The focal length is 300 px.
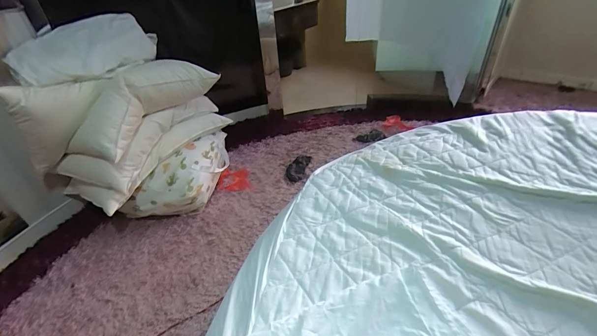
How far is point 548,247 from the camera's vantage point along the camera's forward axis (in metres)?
0.646

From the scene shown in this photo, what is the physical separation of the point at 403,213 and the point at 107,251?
52.78 inches

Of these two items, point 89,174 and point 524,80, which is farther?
point 524,80

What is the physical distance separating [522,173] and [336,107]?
1.533 metres

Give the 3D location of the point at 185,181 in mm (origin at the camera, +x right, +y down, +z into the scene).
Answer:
(-555, 64, 1481)

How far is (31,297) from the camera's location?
3.923 ft

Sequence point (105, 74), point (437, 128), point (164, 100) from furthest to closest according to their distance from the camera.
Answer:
point (164, 100) → point (105, 74) → point (437, 128)

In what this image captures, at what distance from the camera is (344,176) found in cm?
89.7

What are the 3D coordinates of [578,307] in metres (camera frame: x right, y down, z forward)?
(0.496, 0.247, 0.536)

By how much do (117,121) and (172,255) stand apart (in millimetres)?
629

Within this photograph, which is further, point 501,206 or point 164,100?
point 164,100

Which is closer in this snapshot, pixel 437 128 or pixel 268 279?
pixel 268 279

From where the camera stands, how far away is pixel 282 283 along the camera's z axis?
64.6 centimetres

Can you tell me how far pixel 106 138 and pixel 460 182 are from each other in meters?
1.289

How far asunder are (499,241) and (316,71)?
225.0 centimetres

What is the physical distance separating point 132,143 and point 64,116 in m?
0.260

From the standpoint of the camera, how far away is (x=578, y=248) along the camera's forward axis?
63.5cm

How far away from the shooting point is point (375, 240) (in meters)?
0.708

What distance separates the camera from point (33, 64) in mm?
1161

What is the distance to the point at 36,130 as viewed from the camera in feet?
3.675

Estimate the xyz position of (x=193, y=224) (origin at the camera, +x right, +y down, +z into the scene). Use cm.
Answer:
(-52.3, 27.9, 150.0)

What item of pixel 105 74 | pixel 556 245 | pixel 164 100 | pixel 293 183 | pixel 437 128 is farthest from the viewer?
pixel 293 183

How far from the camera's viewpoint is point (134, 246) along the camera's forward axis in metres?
1.434
